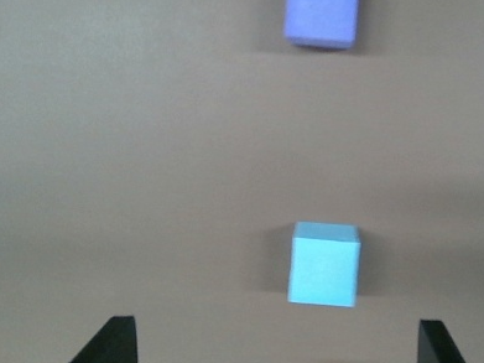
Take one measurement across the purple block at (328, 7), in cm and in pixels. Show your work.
Real span ≈ 6.3 cm
Edges: (285, 5), (358, 9)
Apparent span = √((358 - 285)² + (9 - 5)²) = 73 px
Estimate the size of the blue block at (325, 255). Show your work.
Real span ≈ 7.6 cm
Edges: (321, 305), (328, 224)
Apparent span = √((328 - 321)² + (305 - 224)²) = 81 px
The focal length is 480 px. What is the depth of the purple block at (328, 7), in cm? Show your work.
Depth = focal length · real span / apparent span = 480 · 6.3 / 73 = 41.4 cm
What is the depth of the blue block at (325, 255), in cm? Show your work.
Depth = focal length · real span / apparent span = 480 · 7.6 / 81 = 45.0 cm
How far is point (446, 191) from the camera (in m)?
0.481
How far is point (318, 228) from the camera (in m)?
0.468
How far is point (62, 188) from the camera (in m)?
0.491
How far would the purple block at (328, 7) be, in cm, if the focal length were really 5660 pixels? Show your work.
Depth = focal length · real span / apparent span = 5660 · 6.3 / 73 = 488.5 cm
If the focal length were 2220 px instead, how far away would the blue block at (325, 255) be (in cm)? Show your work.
Depth = focal length · real span / apparent span = 2220 · 7.6 / 81 = 208.3 cm
